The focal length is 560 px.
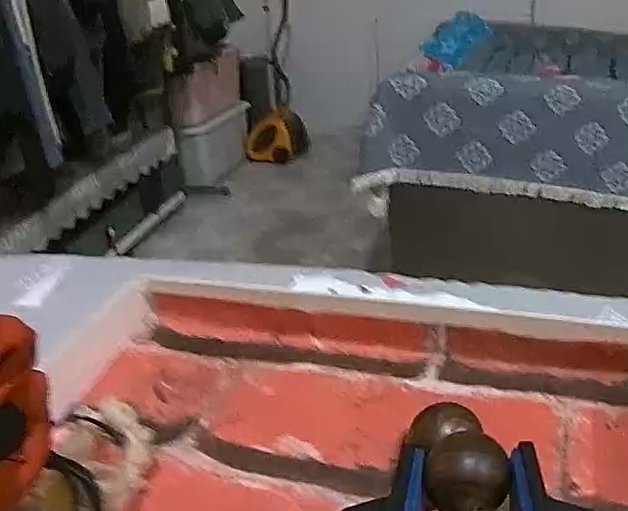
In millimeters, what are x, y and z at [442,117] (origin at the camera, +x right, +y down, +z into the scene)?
(295, -334, 1288)

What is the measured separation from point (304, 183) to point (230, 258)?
758mm

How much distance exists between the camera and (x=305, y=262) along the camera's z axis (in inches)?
81.06

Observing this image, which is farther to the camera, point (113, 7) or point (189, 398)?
point (113, 7)

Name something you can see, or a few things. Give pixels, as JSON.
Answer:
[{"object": "brown wooden bead bracelet", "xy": [468, 482]}]

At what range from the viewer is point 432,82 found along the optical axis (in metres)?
1.273

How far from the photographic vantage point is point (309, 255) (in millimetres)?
2101

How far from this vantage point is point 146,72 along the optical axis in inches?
83.41

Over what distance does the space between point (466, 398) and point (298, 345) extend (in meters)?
0.110

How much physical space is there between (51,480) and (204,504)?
75 millimetres

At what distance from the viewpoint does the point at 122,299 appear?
367 mm

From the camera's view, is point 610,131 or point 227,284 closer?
point 227,284

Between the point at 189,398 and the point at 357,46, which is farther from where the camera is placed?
the point at 357,46

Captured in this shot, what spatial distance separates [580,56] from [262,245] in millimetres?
1792

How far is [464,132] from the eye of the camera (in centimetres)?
128.3

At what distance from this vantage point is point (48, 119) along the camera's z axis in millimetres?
1612

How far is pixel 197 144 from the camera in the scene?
9.090 ft

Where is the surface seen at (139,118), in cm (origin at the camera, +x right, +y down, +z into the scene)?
(-80.3, -61.5, 238.7)
